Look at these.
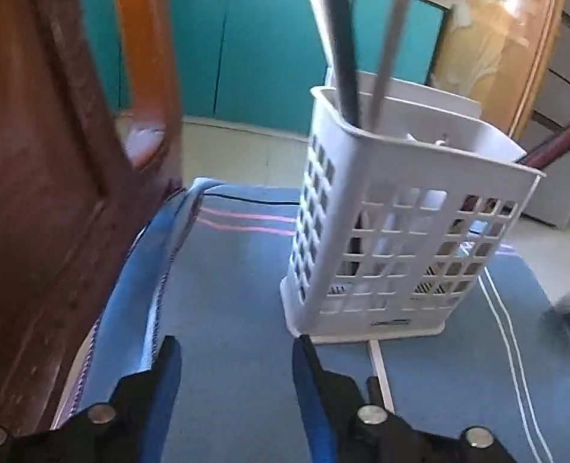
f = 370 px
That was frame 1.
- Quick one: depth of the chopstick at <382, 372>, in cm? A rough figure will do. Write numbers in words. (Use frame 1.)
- Twenty-four centimetres
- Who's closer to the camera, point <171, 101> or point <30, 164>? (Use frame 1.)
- Point <30, 164>
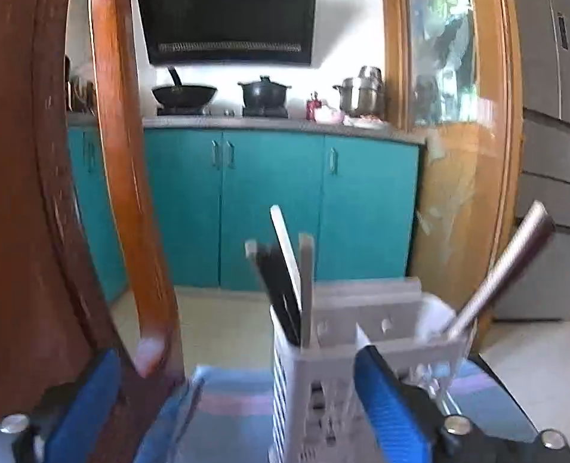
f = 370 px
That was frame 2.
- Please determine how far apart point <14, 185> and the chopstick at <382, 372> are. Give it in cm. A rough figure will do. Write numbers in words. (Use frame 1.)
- Twenty-four centimetres
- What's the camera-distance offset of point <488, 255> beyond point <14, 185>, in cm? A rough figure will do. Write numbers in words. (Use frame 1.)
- Thirteen centimetres
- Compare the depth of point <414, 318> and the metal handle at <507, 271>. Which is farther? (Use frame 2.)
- Point <414, 318>
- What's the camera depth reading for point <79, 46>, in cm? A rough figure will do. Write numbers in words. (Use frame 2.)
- One hundred sixty-four centimetres
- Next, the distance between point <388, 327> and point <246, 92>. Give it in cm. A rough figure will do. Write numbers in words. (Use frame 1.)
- One hundred thirty-four centimetres
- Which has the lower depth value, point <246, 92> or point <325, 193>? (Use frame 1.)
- Point <325, 193>
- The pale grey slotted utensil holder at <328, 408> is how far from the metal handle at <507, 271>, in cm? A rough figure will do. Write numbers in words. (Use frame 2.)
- Fifteen centimetres
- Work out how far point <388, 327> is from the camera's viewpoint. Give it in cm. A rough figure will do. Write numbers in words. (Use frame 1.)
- Twenty-six centimetres
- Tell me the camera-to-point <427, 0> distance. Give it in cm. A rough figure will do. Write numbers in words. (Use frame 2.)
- One hundred thirty-four centimetres
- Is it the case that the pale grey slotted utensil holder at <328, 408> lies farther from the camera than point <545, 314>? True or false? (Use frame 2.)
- False
